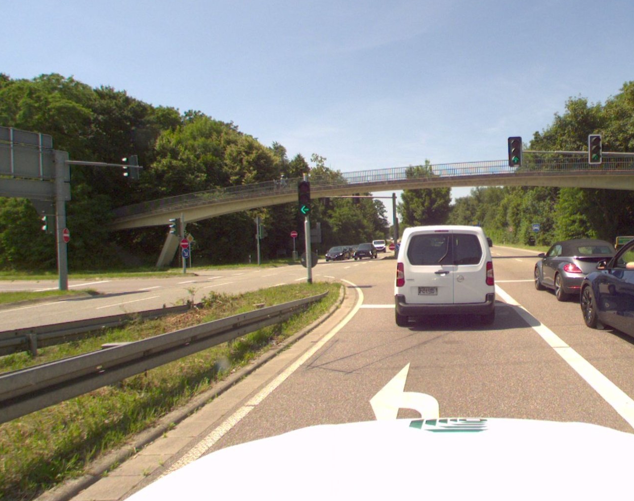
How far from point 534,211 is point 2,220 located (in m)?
52.3

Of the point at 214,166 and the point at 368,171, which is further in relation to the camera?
the point at 214,166

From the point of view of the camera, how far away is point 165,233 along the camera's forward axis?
5728 centimetres

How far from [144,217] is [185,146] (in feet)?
43.4

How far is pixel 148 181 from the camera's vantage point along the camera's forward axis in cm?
5653

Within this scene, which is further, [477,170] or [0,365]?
[477,170]

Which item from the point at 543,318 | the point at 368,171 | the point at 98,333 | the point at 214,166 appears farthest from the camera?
the point at 214,166

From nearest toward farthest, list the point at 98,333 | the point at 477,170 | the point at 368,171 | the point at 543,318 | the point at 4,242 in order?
the point at 543,318 → the point at 98,333 → the point at 477,170 → the point at 368,171 → the point at 4,242

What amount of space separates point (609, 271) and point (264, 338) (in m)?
5.34

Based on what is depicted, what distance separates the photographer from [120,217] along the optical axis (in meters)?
59.9

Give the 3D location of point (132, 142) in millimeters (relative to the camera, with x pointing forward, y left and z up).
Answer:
(57774, 18524, 11529)

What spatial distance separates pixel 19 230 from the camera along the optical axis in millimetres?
50645

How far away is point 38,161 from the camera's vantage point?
73.1 ft

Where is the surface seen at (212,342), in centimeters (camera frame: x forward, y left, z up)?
(628, 114, -108)

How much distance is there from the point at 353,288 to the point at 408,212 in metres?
33.4

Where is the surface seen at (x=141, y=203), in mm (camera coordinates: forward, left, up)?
(61767, 18818, 5339)

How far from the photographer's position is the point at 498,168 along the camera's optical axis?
35.9m

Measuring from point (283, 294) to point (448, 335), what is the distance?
268 inches

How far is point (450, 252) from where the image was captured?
25.6ft

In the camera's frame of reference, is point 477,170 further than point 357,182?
No

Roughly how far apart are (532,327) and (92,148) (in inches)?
2181

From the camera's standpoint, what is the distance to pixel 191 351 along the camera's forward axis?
5.87 m

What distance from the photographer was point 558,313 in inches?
341
